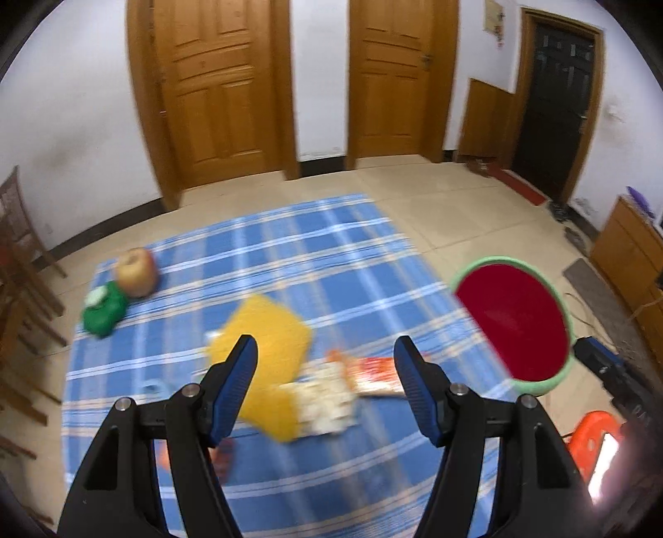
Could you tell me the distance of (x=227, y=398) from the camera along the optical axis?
0.076m

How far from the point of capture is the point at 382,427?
7.58 inches

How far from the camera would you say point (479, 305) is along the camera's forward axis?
0.429m

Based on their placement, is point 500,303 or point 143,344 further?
point 500,303

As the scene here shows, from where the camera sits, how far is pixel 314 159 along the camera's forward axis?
1.672 m

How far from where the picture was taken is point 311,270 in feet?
1.074

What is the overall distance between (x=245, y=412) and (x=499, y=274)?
437 millimetres

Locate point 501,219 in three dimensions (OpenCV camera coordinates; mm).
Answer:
(1185, -372, 1431)

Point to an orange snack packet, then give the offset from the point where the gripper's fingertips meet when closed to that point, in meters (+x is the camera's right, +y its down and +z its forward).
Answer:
[372,375], offset (0.039, 0.054, 0.078)

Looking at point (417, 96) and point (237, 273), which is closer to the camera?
point (237, 273)

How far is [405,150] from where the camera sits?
2092 mm

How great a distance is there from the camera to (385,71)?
4.881ft

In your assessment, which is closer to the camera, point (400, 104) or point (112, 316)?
point (112, 316)

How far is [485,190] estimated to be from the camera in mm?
1712

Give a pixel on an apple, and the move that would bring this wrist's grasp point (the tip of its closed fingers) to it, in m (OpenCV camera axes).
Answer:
[136,271], offset (-0.253, -0.037, 0.134)

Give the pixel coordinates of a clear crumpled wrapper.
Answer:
(323,404)

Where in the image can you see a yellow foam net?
[265, 335]

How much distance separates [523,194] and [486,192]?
526mm

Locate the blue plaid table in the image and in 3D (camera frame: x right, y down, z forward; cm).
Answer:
(290, 257), at (-5.2, -2.2, 34.6)

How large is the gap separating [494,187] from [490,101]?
904 mm

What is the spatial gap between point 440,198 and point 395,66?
114.9 centimetres

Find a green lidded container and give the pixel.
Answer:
(102, 308)

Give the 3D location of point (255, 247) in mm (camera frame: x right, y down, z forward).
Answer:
(-108, -39, 363)
